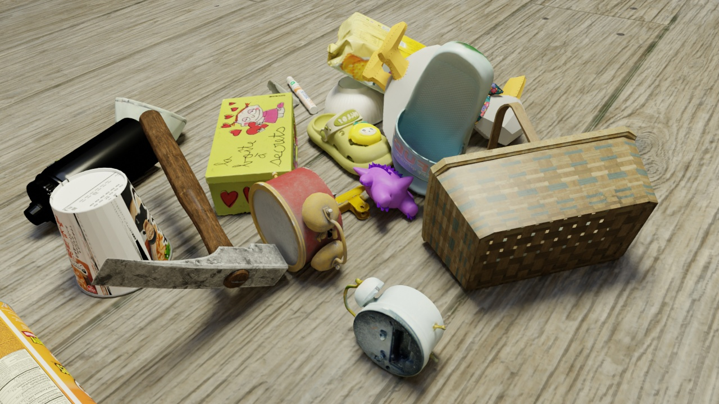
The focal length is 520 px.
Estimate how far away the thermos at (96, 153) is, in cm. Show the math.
Edges: (25, 215), (147, 138)
Actual span across the view ≈ 21.4 cm
Span in the image = sqrt((147 - 25)^2 + (215 - 138)^2) = 144 px
Depth = focal length * actual span / span in the image = 520 * 21.4 / 144 = 77.3 cm
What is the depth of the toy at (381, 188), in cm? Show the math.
Edges: (353, 167), (414, 217)
Actual span across the view ≈ 10.9 cm
Span in the image = sqrt((414 - 353)^2 + (217 - 167)^2) = 79 px
Depth = focal length * actual span / span in the image = 520 * 10.9 / 79 = 71.7 cm
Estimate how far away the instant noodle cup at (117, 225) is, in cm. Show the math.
Edges: (87, 170), (130, 293)
Actual span across the view ≈ 16.2 cm
Span in the image = sqrt((130 - 87)^2 + (293 - 170)^2) = 130 px
Depth = focal length * actual span / span in the image = 520 * 16.2 / 130 = 64.8 cm
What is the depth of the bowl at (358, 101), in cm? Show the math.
Edges: (326, 96), (383, 110)
Actual span across the view ≈ 10.4 cm
Span in the image = sqrt((383 - 326)^2 + (110 - 96)^2) = 59 px
Depth = focal length * actual span / span in the image = 520 * 10.4 / 59 = 91.7 cm
